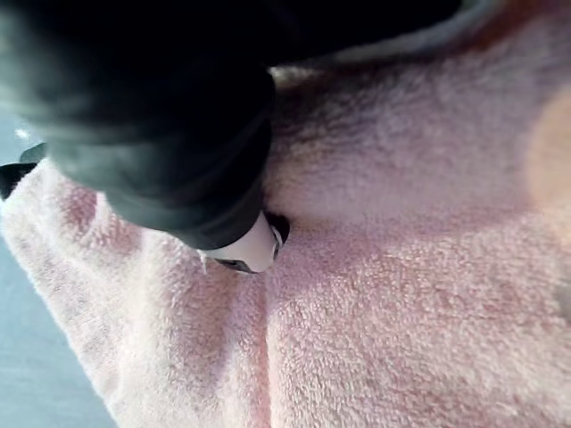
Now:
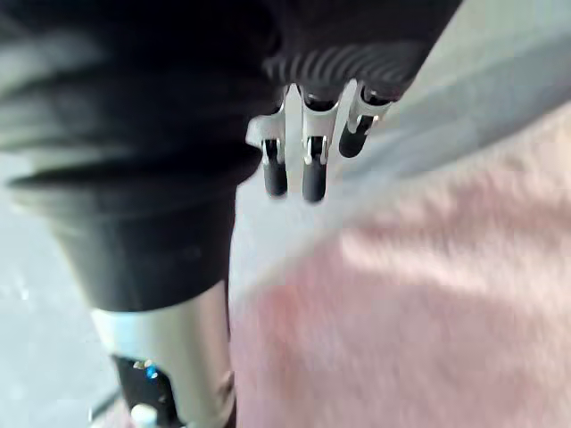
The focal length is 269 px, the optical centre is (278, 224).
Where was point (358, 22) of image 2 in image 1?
on the gripper
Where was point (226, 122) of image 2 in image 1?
on the gripper
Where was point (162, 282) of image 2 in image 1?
on the gripper
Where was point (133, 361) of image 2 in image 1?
moved
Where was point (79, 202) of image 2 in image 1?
moved
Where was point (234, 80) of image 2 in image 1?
on the gripper
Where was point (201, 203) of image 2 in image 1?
on the gripper
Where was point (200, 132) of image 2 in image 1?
on the gripper
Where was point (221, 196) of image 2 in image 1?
on the gripper
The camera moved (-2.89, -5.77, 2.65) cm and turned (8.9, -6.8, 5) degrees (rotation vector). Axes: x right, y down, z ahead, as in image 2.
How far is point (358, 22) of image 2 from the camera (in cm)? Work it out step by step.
Same point in image 1: it moves with the camera, so can't triangulate
Depth by eye ≈ 5.7 cm
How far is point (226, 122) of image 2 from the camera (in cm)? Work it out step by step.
Same point in image 1: it moves with the camera, so can't triangulate
Depth by eye ≈ 5.6 cm
